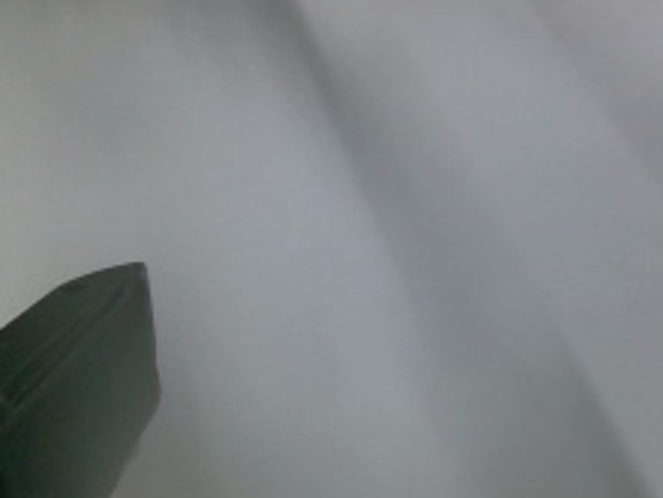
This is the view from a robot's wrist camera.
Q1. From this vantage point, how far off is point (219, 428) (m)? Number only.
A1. 0.159

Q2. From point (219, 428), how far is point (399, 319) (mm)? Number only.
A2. 51

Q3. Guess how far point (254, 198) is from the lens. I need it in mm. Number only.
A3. 186

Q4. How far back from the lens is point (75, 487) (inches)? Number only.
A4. 2.8

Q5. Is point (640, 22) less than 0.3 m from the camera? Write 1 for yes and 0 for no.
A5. 1

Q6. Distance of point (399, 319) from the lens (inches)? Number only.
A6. 6.4

